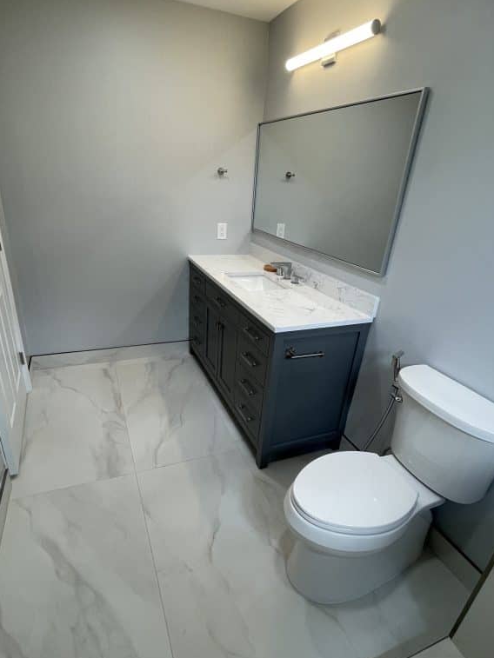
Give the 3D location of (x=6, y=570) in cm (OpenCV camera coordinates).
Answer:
(-93, 94, 134)

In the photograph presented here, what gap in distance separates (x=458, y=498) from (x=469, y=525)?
264 mm

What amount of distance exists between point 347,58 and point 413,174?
2.43 feet

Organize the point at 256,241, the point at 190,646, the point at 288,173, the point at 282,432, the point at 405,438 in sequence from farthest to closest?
the point at 256,241, the point at 288,173, the point at 282,432, the point at 405,438, the point at 190,646

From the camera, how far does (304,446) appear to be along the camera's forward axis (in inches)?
79.2

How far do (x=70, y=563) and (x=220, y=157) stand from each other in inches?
101

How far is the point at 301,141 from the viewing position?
2.23 m

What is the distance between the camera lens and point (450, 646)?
1.17 metres

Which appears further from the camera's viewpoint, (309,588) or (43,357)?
(43,357)

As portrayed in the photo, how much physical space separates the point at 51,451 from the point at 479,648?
6.48 ft

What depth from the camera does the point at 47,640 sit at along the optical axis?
1.14 metres

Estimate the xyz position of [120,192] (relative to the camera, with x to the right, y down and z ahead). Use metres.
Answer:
(-0.87, -0.92, 2.50)

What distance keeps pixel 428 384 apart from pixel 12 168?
8.39 ft

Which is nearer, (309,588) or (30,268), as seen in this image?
(309,588)

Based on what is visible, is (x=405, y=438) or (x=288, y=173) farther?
(x=288, y=173)

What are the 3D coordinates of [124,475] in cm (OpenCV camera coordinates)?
(-63, 75, 181)

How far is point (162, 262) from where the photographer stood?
2.77m

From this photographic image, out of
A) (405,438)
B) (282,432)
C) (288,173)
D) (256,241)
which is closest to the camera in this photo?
(405,438)

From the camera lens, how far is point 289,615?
1289 mm

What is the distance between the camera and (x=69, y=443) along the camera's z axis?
6.49 ft

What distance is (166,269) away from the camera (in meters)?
2.80

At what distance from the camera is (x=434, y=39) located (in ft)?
4.66

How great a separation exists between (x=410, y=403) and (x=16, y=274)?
2479mm
